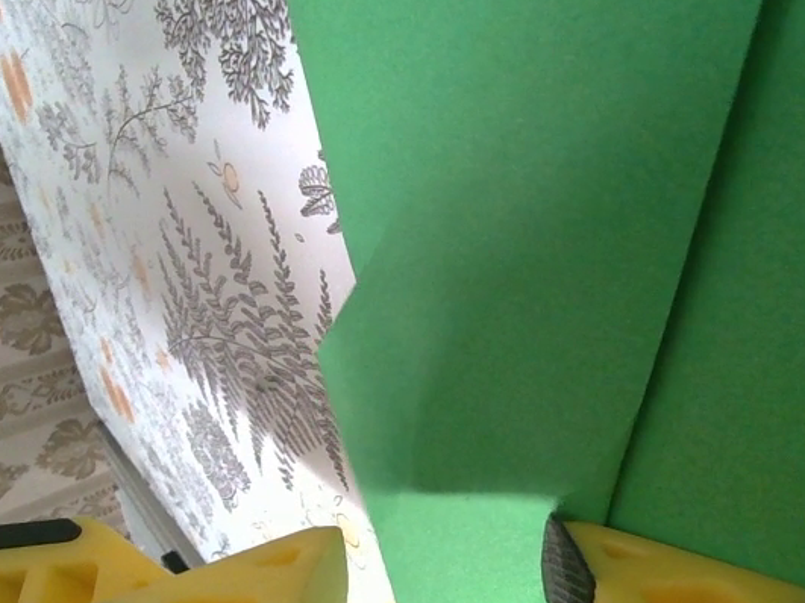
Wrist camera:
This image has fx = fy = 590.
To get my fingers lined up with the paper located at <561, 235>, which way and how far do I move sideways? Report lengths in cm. 1.3 centimetres right
